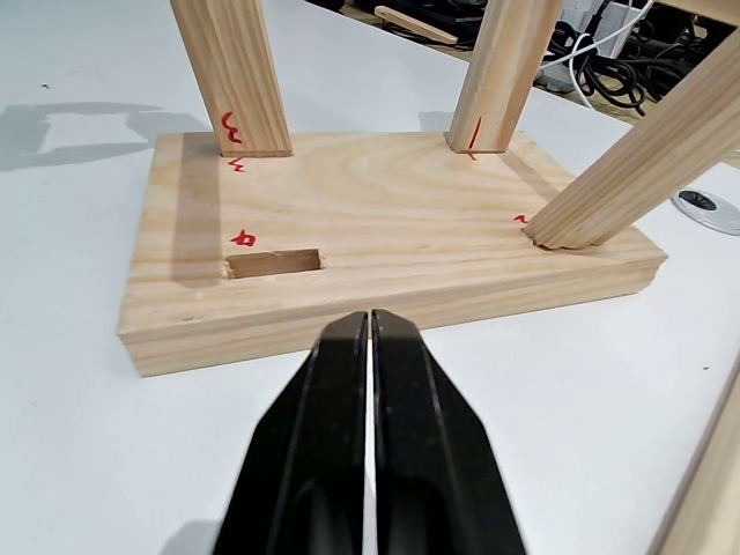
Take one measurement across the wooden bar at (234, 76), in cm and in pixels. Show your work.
Real span ≈ 3.7 cm
Endpoints: (198, 84), (273, 68)
Span in pixels = sqrt((273 - 198)^2 + (84 - 68)^2) = 77 px
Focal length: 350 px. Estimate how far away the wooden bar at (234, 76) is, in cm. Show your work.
Depth = focal length * real span / span in pixels = 350 * 3.7 / 77 = 16.8 cm
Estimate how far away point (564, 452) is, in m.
0.12
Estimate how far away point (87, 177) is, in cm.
19.6
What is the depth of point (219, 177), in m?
0.17
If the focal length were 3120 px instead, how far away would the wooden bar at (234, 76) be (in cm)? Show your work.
Depth = focal length * real span / span in pixels = 3120 * 3.7 / 77 = 149.9 cm
